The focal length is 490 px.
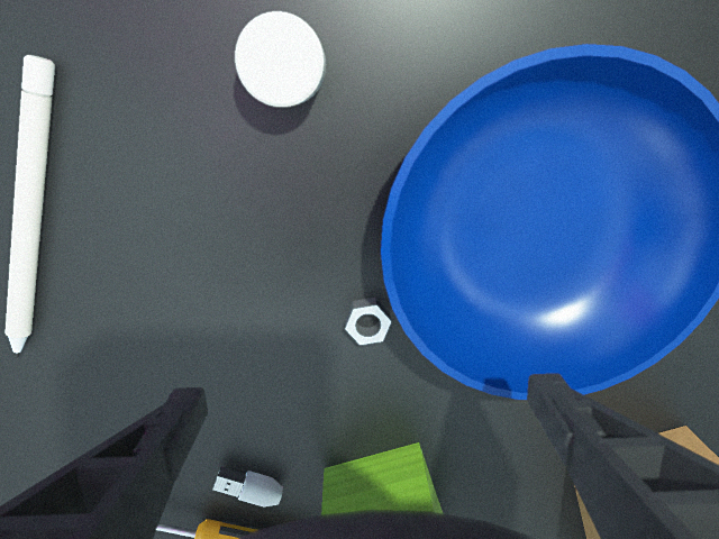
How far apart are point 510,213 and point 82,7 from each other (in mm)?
164

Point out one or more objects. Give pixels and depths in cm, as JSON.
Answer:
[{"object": "cylinder", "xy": [280, 60], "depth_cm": 14.8}, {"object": "pen", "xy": [28, 197], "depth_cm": 17.5}, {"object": "screwdriver", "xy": [211, 530], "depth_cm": 22.8}, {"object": "plug", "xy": [248, 486], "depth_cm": 21.8}, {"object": "block", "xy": [381, 484], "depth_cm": 21.0}, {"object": "nut", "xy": [370, 331], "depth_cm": 20.2}]

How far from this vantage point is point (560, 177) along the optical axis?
0.182 m

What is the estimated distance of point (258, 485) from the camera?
0.722 feet

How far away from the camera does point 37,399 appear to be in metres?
0.213

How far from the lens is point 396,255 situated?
170mm

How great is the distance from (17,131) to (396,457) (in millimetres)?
198

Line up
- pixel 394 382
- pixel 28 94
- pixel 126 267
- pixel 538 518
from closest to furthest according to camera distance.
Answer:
pixel 28 94, pixel 126 267, pixel 394 382, pixel 538 518

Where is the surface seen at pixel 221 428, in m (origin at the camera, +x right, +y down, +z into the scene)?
(-0.062, 0.071, 0.221)

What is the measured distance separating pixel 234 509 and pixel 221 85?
191 mm

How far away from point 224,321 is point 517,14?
15.8 centimetres

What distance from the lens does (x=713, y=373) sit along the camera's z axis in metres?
0.218

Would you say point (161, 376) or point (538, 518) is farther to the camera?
point (538, 518)

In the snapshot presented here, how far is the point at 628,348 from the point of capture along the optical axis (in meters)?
0.184

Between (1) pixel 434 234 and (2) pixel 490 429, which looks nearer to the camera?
(1) pixel 434 234

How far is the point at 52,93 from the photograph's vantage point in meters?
0.169

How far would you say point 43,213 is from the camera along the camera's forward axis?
7.31 inches

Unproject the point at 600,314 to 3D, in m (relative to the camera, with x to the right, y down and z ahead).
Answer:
(0.095, 0.018, 0.193)
